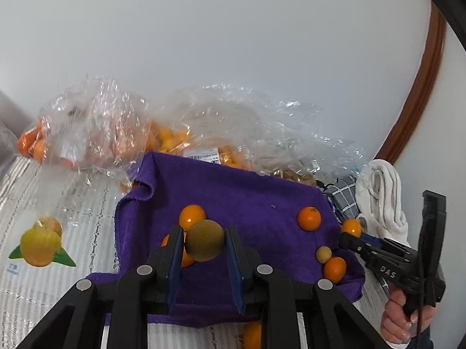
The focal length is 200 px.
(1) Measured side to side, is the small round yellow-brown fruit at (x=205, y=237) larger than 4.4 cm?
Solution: No
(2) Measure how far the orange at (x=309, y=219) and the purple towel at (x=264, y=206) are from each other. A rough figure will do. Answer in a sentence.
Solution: Taking depth into account, the orange at (x=309, y=219) and the purple towel at (x=264, y=206) are 8 cm apart.
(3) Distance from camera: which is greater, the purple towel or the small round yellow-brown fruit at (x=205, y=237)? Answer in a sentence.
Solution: Out of the purple towel and the small round yellow-brown fruit at (x=205, y=237), the one further from the camera is the purple towel.
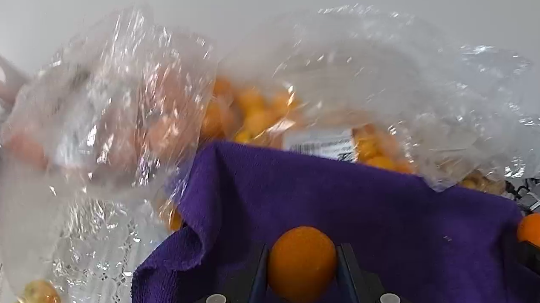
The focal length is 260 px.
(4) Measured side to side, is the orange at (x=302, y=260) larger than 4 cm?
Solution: No
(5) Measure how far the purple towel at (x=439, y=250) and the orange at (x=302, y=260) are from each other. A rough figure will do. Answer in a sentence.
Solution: Taking depth into account, the purple towel at (x=439, y=250) and the orange at (x=302, y=260) are 16 cm apart.
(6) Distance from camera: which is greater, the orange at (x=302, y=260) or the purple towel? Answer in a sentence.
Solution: Out of the orange at (x=302, y=260) and the purple towel, the one further from the camera is the purple towel.
